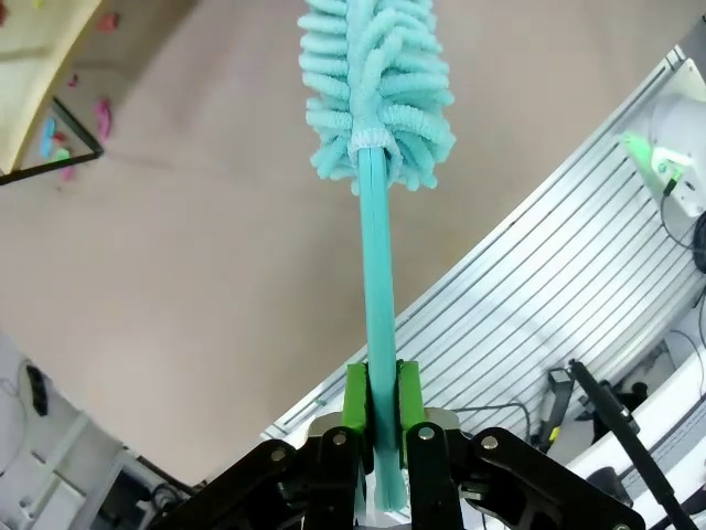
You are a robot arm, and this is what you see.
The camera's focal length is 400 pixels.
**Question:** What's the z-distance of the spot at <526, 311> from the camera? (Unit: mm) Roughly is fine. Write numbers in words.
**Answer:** six hundred twenty-seven millimetres

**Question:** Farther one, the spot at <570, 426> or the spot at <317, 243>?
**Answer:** the spot at <570, 426>

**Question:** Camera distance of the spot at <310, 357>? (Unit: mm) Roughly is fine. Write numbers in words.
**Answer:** four hundred ninety millimetres

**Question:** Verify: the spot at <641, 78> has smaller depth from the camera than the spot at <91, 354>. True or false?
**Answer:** true

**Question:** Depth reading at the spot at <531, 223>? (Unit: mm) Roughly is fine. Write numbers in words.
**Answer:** five hundred seventy-three millimetres

